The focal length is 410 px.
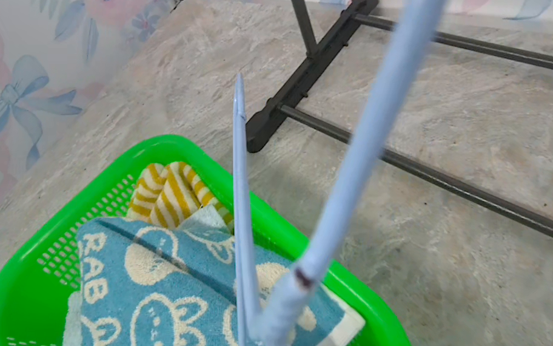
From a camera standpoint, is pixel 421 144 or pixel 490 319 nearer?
pixel 490 319

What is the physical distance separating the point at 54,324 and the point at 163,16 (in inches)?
25.58

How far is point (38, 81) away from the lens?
721 mm

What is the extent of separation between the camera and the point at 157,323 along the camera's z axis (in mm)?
288

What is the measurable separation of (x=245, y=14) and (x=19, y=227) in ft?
1.61

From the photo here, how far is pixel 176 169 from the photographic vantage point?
43.4 centimetres

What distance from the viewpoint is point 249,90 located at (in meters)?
0.61

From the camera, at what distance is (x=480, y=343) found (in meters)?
0.34

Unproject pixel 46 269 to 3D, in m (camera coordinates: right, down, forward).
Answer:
(-0.247, 0.096, 0.441)

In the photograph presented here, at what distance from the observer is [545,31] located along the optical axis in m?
0.51

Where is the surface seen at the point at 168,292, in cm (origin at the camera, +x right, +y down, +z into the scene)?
(-7.7, 7.9, 29.3)

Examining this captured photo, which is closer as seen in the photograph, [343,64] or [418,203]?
[418,203]

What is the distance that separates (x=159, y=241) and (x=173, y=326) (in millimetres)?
75

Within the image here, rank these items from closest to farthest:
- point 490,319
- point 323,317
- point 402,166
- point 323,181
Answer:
point 323,317 < point 490,319 < point 402,166 < point 323,181

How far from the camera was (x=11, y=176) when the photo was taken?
0.73 metres

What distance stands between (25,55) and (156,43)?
0.22 m

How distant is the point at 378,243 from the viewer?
0.42 meters

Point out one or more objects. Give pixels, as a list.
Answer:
- pale blue wire hanger [353,170]
